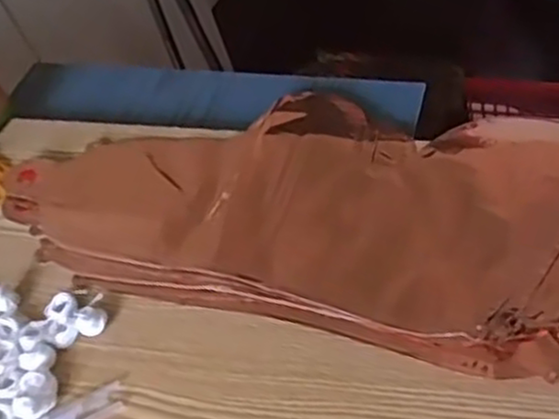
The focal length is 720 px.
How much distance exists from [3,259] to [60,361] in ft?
0.36

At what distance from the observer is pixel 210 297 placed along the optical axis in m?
0.52

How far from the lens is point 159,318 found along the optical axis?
1.700 ft

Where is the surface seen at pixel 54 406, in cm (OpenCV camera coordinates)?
(-13.7, 12.3, 49.0)

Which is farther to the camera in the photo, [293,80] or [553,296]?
[293,80]

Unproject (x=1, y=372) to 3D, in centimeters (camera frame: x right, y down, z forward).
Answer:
(-17.6, 10.5, 51.3)

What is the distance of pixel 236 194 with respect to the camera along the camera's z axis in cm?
56.2

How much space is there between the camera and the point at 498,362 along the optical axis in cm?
43.3

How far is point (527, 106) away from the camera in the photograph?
94.3 centimetres

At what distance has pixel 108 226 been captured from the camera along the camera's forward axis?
0.58 m

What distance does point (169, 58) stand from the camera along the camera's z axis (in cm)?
130.7

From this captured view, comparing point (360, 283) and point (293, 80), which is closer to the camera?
point (360, 283)

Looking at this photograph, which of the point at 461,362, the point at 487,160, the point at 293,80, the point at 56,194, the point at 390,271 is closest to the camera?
the point at 461,362

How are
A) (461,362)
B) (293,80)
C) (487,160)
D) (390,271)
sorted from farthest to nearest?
(293,80) → (487,160) → (390,271) → (461,362)

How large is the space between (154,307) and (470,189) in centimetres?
24.1

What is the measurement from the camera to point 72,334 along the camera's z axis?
520mm

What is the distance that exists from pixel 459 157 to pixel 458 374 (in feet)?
0.61

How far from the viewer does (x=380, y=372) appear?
1.481 ft

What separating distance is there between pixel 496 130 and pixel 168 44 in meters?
0.86

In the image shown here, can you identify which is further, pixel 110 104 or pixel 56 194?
pixel 110 104

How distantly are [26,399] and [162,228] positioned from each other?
0.477 feet

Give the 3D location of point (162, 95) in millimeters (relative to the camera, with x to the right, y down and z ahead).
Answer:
(-104, -104, 679)

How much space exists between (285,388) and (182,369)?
0.07 meters
